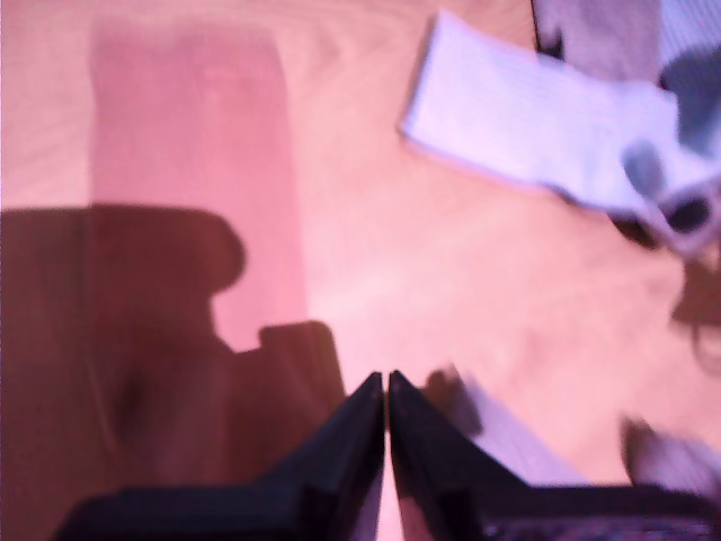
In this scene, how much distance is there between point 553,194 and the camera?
25.8 cm

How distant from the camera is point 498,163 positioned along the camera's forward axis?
24.6 centimetres

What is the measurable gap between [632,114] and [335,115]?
155 millimetres

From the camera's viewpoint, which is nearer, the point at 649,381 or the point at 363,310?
the point at 363,310

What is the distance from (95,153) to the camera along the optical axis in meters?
0.194

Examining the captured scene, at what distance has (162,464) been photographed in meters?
0.176

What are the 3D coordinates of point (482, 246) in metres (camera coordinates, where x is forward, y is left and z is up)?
(0.238, -0.053, 0.014)

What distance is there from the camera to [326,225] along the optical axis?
21.6 centimetres

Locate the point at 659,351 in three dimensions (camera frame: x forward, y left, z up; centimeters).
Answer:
(25.5, -14.5, -3.7)

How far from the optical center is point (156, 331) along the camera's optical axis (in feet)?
0.608

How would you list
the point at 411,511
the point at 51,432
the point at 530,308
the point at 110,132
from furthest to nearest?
the point at 530,308 > the point at 110,132 > the point at 51,432 > the point at 411,511

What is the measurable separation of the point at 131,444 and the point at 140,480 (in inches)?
0.48

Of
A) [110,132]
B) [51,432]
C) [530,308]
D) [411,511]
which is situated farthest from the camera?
[530,308]

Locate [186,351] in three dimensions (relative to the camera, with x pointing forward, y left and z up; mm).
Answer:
(187, 66, -27)

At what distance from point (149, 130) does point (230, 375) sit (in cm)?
10.2

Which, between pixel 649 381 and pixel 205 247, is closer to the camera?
pixel 205 247

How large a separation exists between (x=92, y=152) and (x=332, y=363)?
12.2cm

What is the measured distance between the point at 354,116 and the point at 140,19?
96 millimetres

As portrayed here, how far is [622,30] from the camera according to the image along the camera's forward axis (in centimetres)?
29.0

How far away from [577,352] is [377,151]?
132 millimetres

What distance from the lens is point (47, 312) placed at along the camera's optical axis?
17.6 cm

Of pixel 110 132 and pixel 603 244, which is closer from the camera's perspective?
pixel 110 132

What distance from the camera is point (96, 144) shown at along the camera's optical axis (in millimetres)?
195
